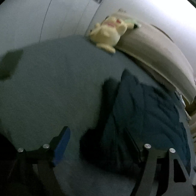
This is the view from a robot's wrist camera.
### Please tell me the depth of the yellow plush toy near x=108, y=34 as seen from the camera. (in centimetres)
43.2

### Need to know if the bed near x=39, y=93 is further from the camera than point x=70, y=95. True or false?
False

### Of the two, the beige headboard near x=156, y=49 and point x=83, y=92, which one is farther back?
beige headboard near x=156, y=49

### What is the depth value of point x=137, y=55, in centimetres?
61.5

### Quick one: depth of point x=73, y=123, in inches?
6.3

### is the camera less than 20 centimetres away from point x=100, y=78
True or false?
False

